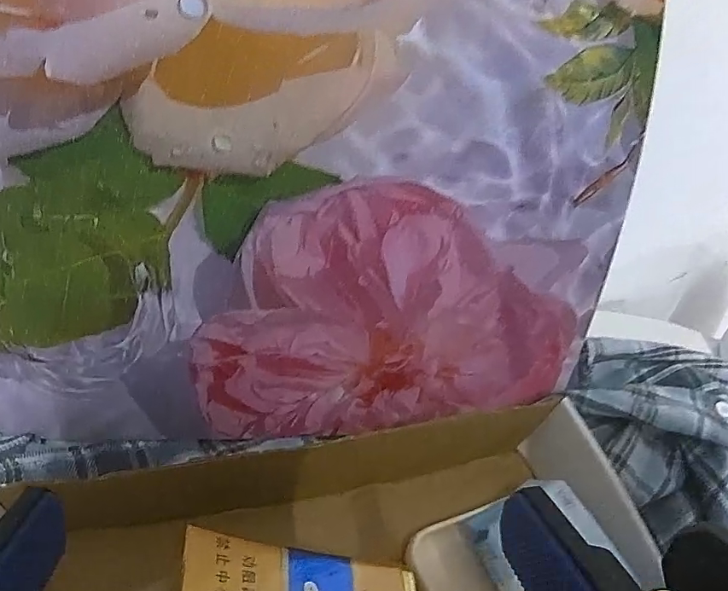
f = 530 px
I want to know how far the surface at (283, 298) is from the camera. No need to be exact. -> 19cm.
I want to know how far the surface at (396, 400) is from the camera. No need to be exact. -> 23cm.
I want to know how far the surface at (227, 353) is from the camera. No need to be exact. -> 20cm.
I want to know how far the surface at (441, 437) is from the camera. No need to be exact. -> 20cm.
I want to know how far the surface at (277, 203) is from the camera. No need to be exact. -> 18cm.
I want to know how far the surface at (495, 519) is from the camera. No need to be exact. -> 19cm.
